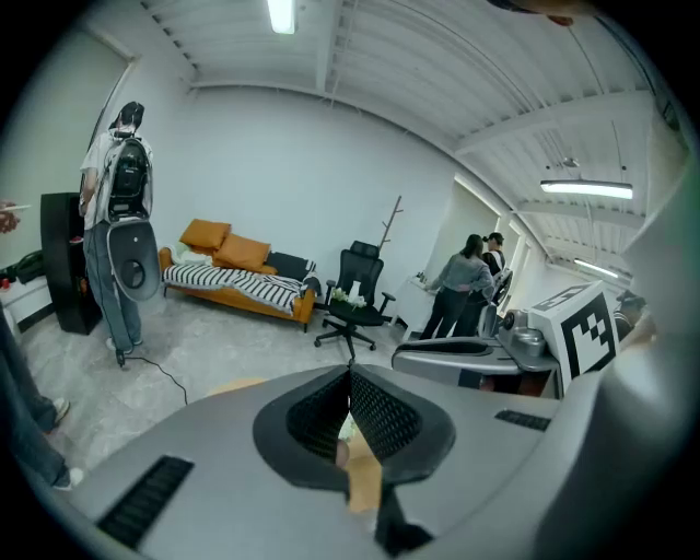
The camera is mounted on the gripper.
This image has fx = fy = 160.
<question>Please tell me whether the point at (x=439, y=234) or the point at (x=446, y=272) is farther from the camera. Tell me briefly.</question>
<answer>That's the point at (x=439, y=234).</answer>
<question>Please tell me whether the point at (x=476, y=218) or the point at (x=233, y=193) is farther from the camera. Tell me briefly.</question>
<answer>That's the point at (x=476, y=218).</answer>
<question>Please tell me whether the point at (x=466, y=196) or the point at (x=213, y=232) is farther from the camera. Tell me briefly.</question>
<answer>That's the point at (x=466, y=196).</answer>
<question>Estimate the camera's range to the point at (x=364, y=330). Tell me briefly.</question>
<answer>About 2.08 m.</answer>
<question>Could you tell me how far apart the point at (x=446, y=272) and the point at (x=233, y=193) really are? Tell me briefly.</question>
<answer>It's about 2.62 m.</answer>
